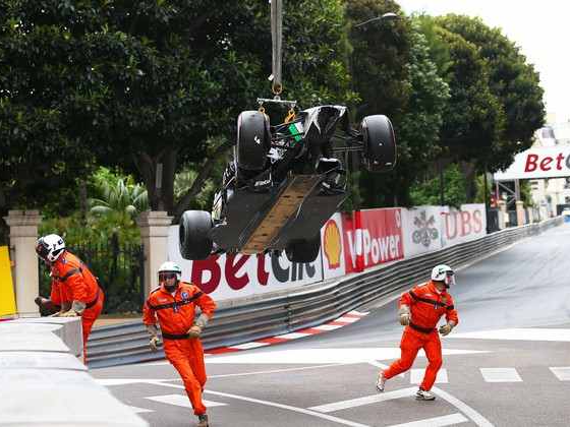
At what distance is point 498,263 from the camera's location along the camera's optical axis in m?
41.7

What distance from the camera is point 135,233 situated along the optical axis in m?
24.1

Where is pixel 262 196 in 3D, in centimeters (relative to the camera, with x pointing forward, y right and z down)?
(1248, -28, -21)

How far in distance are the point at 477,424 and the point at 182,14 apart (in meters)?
14.1

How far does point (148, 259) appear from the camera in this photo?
70.0 ft

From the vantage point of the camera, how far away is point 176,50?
21.8 meters

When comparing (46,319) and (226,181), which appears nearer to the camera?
(46,319)

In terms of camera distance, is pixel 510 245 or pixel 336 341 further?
pixel 510 245

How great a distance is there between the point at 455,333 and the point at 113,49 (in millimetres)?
8929

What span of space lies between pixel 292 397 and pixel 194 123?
1049 centimetres

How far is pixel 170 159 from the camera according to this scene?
25926 millimetres

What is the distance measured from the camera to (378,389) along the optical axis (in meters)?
12.8

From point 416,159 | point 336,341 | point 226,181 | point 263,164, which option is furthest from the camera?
point 416,159

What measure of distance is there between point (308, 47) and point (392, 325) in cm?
679

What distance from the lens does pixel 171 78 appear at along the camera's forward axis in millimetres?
21491

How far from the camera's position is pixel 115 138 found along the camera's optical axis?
2181 cm

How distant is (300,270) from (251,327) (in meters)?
6.15

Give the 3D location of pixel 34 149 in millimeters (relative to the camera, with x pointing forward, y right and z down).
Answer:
(19481, -4805, -1218)

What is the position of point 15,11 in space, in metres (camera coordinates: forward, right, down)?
(19.15, -5.07, -3.80)

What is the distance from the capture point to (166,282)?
11.3 meters

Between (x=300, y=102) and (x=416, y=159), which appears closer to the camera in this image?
(x=300, y=102)

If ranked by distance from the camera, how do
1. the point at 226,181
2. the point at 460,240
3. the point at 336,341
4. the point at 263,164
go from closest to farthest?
the point at 263,164
the point at 226,181
the point at 336,341
the point at 460,240

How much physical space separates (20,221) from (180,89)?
14.6 ft
